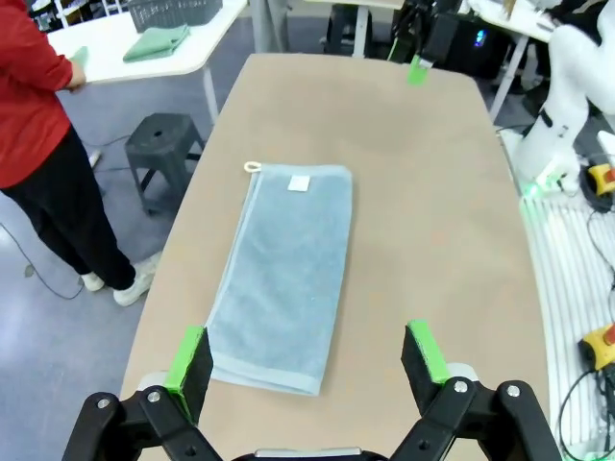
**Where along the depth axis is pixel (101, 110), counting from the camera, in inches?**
84.6

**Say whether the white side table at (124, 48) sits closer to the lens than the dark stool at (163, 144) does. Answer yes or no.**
Yes.

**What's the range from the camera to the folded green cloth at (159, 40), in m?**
0.846

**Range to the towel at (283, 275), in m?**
0.492

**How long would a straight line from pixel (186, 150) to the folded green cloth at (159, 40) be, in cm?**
59.1

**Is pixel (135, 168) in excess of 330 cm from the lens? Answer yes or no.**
No.

